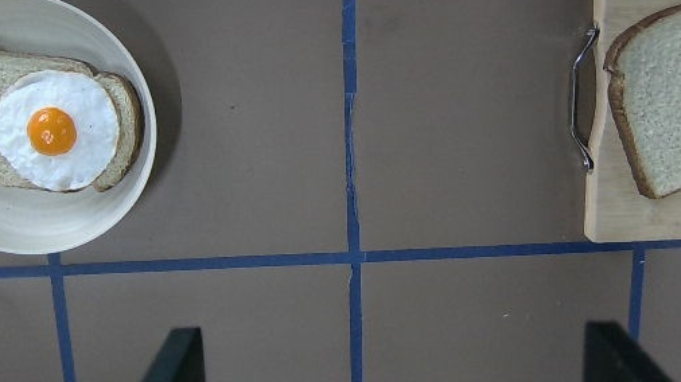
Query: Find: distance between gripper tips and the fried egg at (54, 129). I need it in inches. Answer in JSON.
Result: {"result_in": 14.9}
